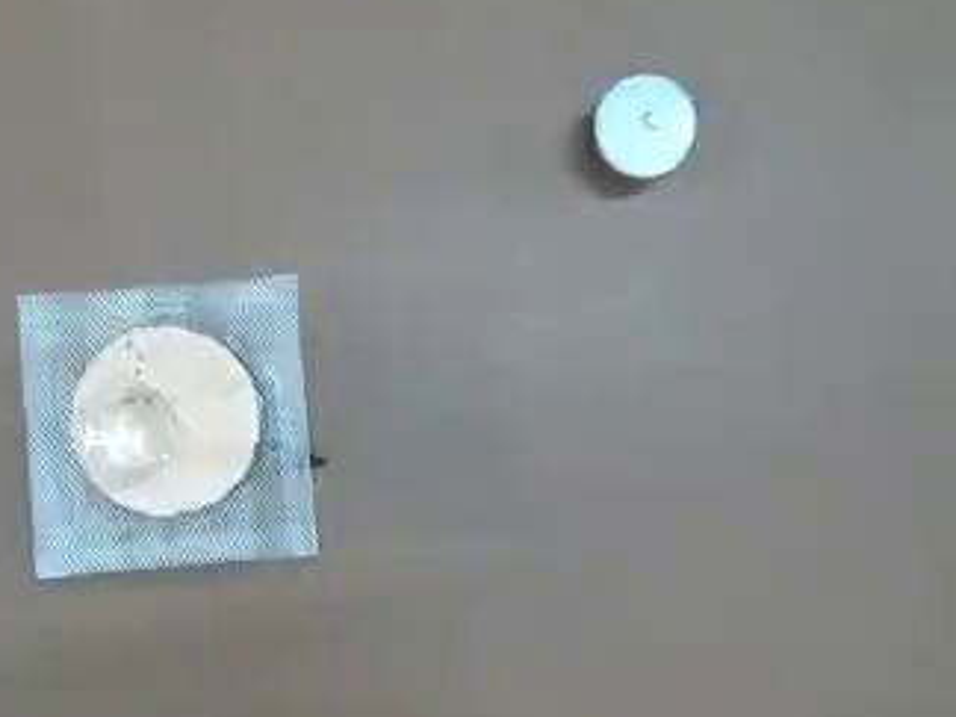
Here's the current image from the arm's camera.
Assess: is the little white cap at <644, 116> narrow enough for a finger spread of 30 mm? Answer in JSON. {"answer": false}
To be horizontally centred in the wrist-camera photo, does the little white cap at <644, 116> need to move right or left? Answer in JSON. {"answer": "left"}
